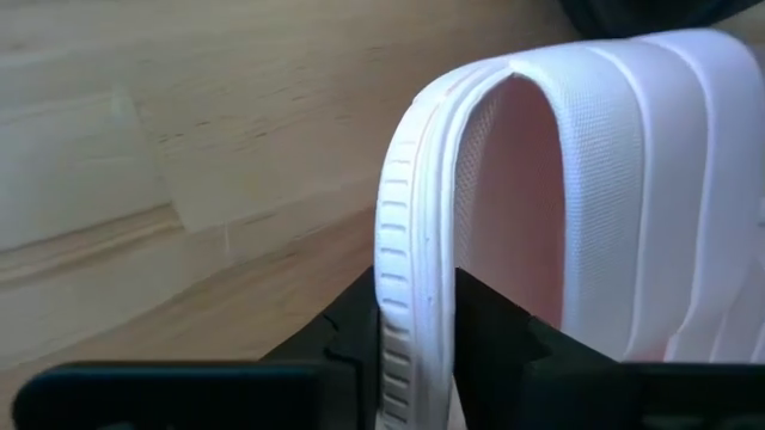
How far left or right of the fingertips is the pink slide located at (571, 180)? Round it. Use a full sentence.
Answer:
To be in line with the pink slide located at (571, 180), the fingertips should slide 4 centimeters right.
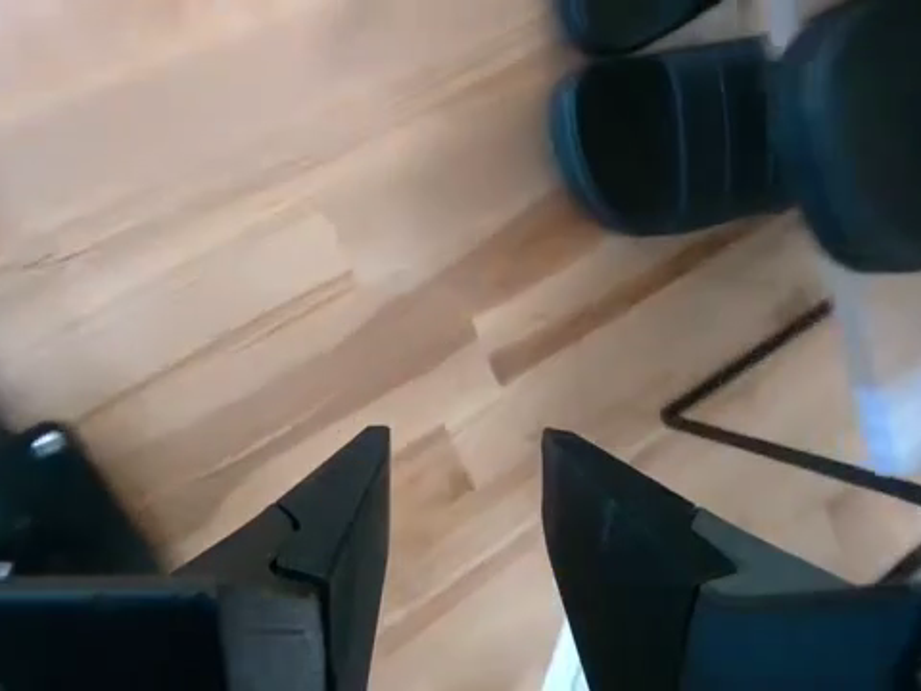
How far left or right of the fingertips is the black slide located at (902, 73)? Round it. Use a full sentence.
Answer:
To be in line with the black slide located at (902, 73), the fingertips should slide 15 centimeters right.
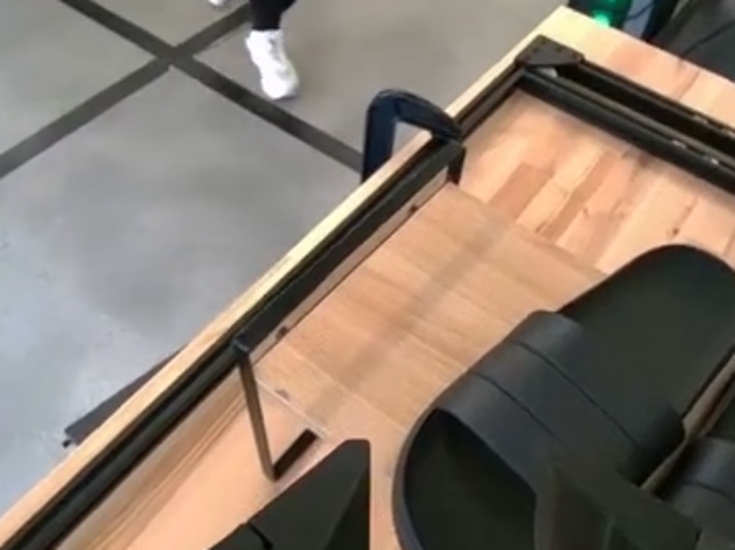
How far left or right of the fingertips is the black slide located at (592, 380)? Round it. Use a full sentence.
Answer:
To be in line with the black slide located at (592, 380), the fingertips should slide 8 centimeters right.
